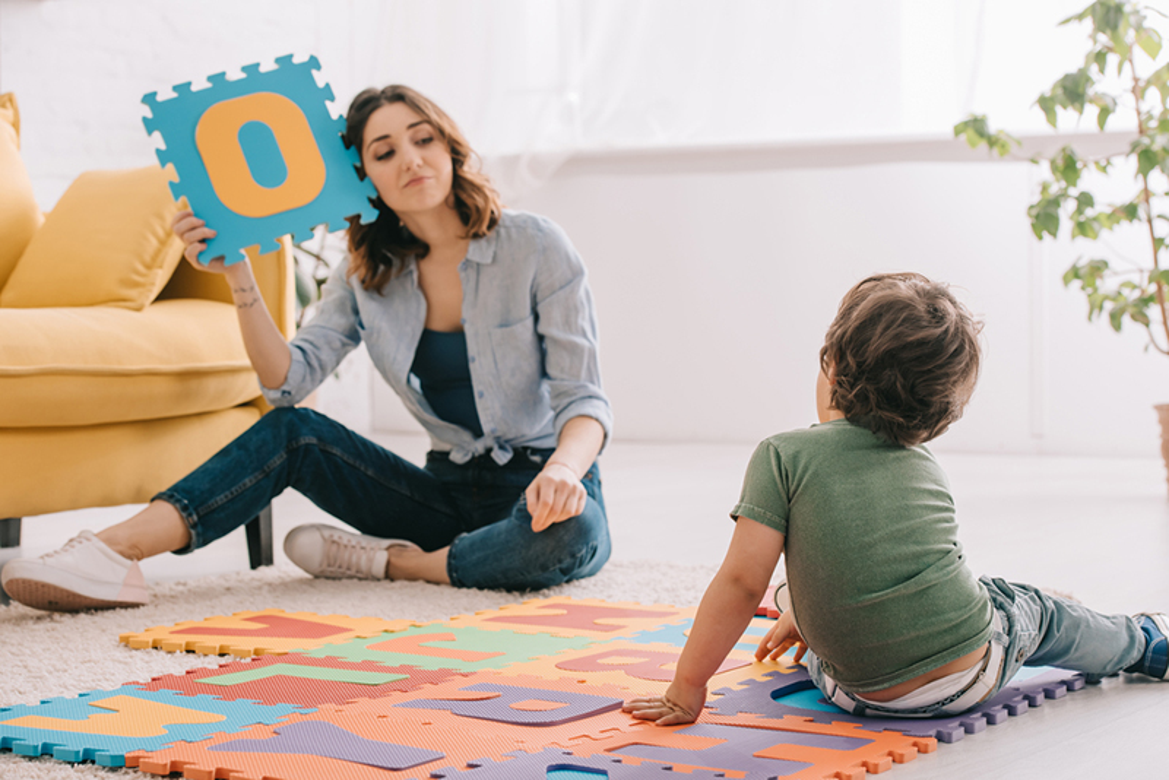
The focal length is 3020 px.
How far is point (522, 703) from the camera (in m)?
4.712
